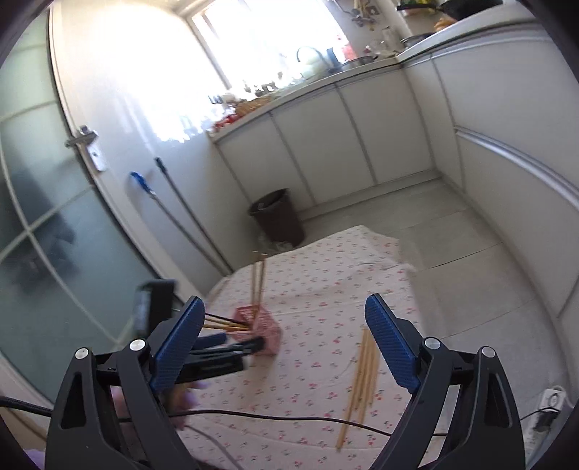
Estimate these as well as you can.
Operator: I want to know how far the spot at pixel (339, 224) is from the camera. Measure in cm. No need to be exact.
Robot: 127 centimeters
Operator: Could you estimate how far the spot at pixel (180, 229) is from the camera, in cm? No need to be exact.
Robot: 79 centimeters
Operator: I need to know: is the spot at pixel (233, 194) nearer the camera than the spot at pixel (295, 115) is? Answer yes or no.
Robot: No
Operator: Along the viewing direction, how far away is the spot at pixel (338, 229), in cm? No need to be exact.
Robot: 123 centimeters
